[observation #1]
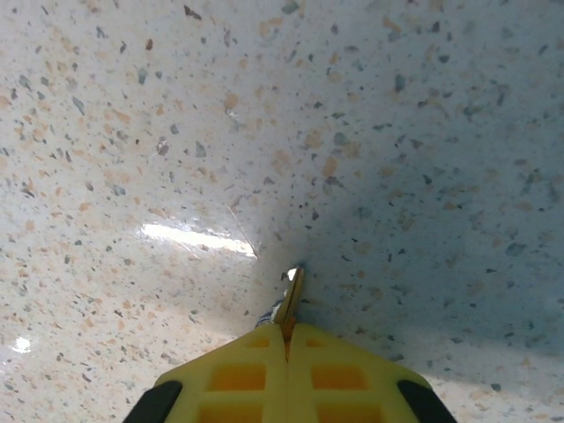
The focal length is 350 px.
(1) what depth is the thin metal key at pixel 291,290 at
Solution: 8.8 centimetres
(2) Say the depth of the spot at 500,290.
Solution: 7.9 centimetres
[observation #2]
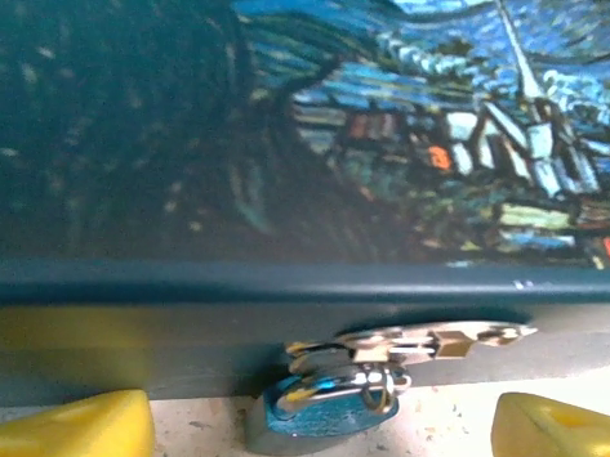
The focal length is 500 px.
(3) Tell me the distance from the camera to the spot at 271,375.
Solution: 8.6 centimetres
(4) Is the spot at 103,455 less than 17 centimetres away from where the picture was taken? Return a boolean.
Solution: True
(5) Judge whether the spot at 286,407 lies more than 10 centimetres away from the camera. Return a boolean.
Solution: False
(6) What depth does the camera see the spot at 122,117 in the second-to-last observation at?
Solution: 8.3 centimetres
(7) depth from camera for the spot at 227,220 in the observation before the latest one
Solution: 8.7 centimetres
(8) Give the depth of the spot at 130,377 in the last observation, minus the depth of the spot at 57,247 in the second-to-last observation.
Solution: -2.1 centimetres
